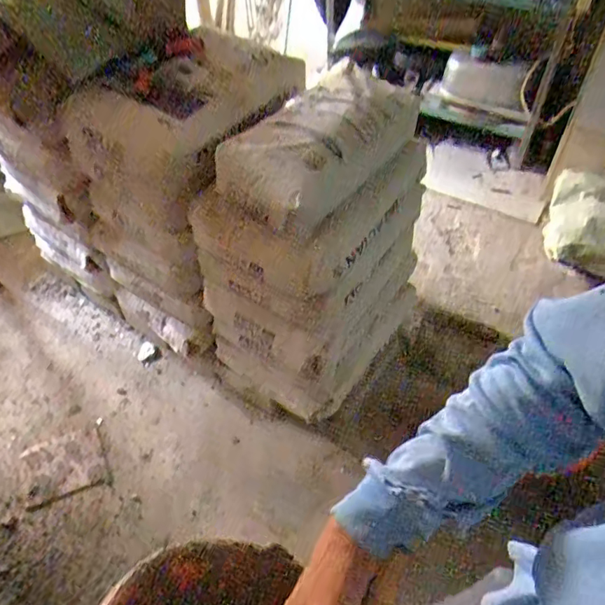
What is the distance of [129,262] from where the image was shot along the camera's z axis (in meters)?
1.453

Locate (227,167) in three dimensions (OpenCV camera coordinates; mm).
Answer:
(-163, -295, 1104)

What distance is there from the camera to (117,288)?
1590mm

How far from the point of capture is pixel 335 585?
0.394 meters

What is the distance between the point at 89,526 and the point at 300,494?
22.03 inches

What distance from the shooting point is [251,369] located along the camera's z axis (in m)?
1.426

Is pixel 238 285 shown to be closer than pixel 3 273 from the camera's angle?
Yes

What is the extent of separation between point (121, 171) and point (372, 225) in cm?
65.2

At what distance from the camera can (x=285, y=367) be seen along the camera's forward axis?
4.292 ft

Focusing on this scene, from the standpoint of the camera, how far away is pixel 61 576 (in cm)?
125.6

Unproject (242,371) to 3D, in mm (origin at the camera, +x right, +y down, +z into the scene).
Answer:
(-172, 198, 1449)

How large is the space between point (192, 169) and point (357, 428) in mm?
848

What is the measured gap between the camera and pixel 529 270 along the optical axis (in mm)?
1700

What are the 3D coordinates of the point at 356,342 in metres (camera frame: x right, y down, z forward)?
(0.153, 0.113, 1.446)

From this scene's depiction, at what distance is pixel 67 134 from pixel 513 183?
1.657 m

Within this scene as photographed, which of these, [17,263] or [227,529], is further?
[17,263]

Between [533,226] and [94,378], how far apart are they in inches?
61.80

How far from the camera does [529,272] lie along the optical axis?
1.699m

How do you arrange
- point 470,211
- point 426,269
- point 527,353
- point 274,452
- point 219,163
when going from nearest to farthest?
1. point 527,353
2. point 219,163
3. point 274,452
4. point 426,269
5. point 470,211

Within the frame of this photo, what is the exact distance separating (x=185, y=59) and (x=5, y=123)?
0.515 m

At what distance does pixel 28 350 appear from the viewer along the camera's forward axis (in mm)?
1726

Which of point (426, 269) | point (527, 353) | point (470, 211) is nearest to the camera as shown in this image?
point (527, 353)
